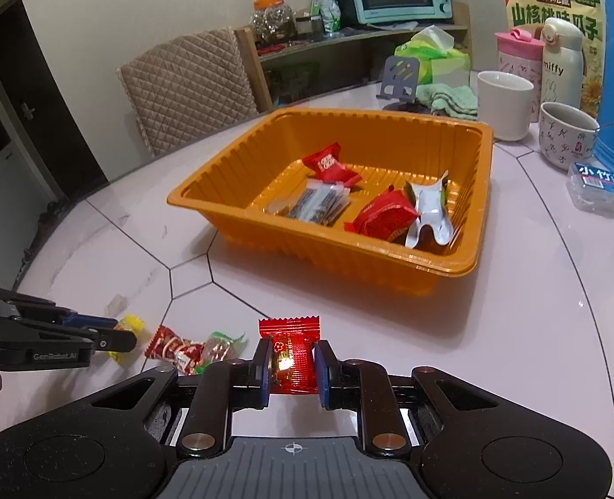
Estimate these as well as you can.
How far off is the red candy at pixel (292,352) from whoever took this picture? [centimeters] No need to be exact. Use a full sentence. The picture puts the red candy at pixel (292,352) at a depth of 13 cm.
How far from the red candy at pixel (292,352) is the spot at pixel (281,312)? [centimeters] No need to be exact. Use a full sentence. The spot at pixel (281,312) and the red candy at pixel (292,352) sit about 13 cm from each other.
How distant is the red packet at pixel (330,166) from the spot at pixel (138,41)? [centimeters] No need to be exact. Use a full sentence. Going straight from the spot at pixel (138,41) to the red packet at pixel (330,166) covers 120 cm.
What's the camera depth reading for the white mug at pixel (504,104)? [centimeters] No need to be exact. Use a full sentence. The white mug at pixel (504,104) lies at roughly 34 cm from the camera.
